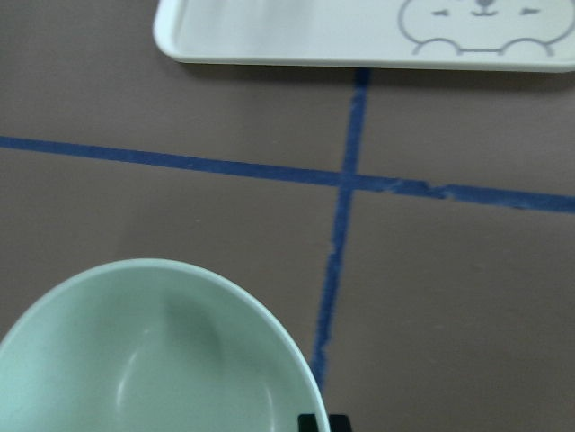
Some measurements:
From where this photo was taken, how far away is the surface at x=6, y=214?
34.0 centimetres.
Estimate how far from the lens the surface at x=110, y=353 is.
19.6 centimetres.
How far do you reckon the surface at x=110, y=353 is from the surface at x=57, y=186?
19.0 centimetres.
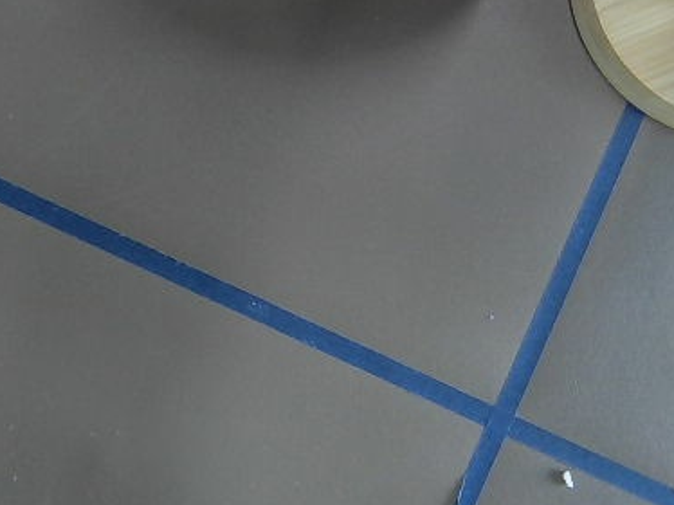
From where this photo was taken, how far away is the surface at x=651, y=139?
39.8 centimetres.
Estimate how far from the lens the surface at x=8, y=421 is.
35.6 centimetres.
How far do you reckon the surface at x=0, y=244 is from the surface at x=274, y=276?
12.2 centimetres.
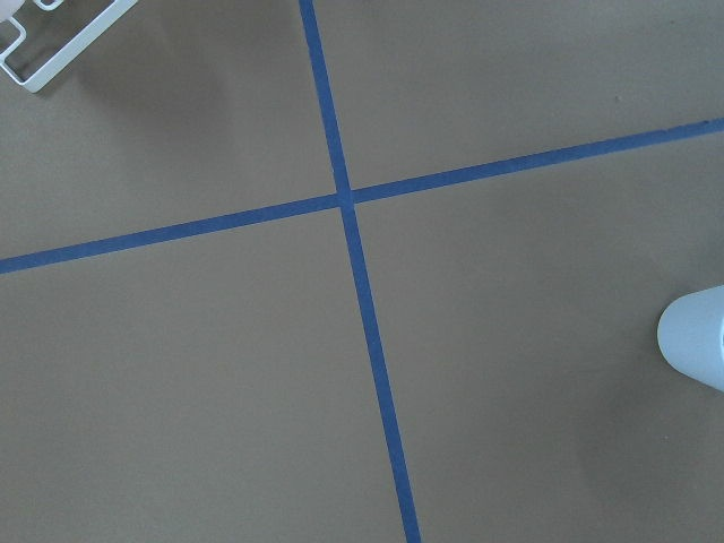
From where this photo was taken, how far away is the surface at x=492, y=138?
37.5 centimetres.
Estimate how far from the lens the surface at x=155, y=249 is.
37.1 centimetres.
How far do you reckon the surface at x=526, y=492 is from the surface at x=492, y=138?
24.9 centimetres.
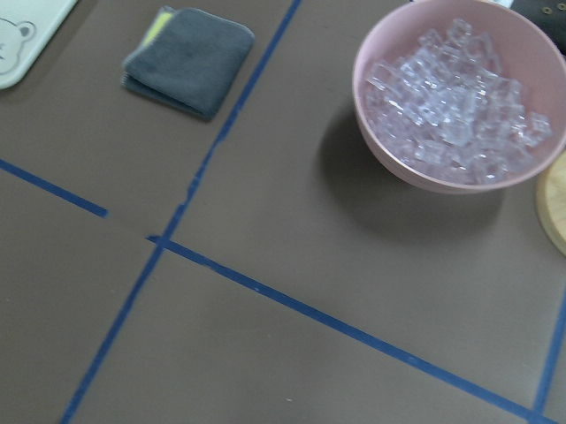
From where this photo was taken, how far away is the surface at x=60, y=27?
52.2 centimetres.
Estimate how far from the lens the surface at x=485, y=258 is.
42.3 centimetres.
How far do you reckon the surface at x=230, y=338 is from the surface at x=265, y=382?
5.4 centimetres.
